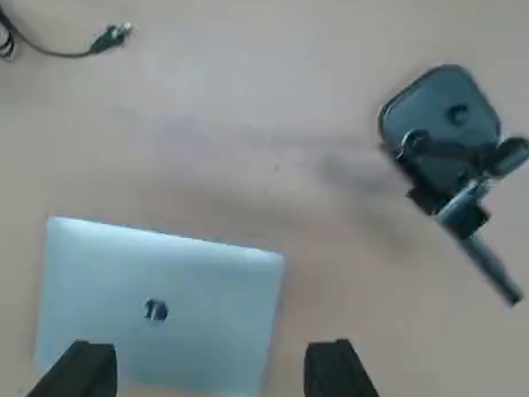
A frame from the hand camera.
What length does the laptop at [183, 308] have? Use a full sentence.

From one end to the other, the laptop at [183, 308] is roughly 30.4 centimeters.

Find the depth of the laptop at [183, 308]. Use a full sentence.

Looking through the camera, the laptop at [183, 308] is about 57.5 centimeters away.

